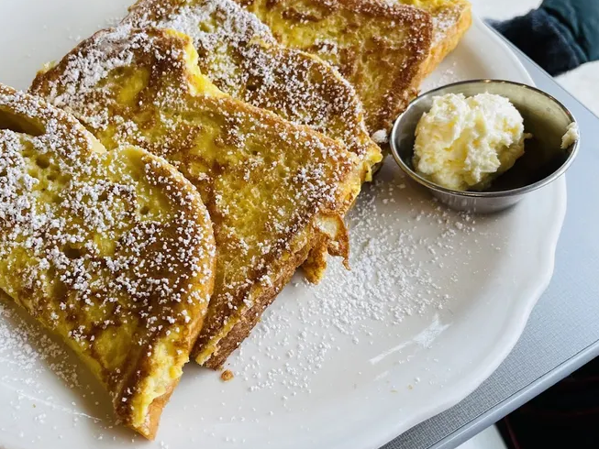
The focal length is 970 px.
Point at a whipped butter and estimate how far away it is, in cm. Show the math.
Location: (468, 140)
Edge pixels: (413, 160), (522, 121)
Span in pixels = √((522 - 413)² + (160 - 121)²) = 116 px
True span ≈ 4.0 cm
Distance = focal length · true span / span in pixels = 970 · 4.0 / 116 = 33.4 cm
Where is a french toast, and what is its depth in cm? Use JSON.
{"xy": [68, 234], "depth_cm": 31.4}
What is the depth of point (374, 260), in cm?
33.4
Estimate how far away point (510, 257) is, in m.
0.329
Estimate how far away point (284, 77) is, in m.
0.348
